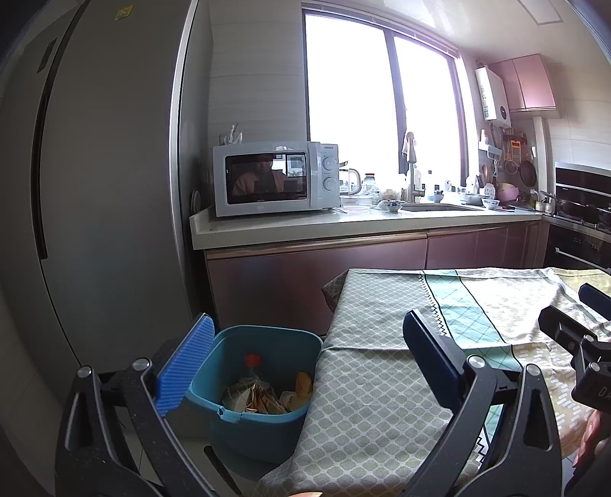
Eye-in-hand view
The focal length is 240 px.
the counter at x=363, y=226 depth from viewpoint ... 69.0 cm
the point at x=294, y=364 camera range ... 39.8 cm
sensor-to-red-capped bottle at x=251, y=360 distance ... 39.2 cm
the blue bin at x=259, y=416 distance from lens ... 21.2 cm
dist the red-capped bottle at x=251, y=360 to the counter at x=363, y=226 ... 48.5 cm
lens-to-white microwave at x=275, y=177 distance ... 78.0 cm
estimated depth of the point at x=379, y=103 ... 130.4 cm
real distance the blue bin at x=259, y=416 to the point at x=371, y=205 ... 90.0 cm
